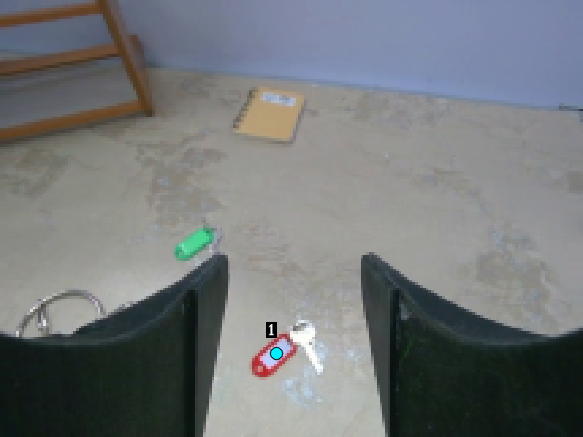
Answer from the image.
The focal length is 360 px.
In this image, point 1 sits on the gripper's left.
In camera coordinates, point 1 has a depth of 34 centimeters.
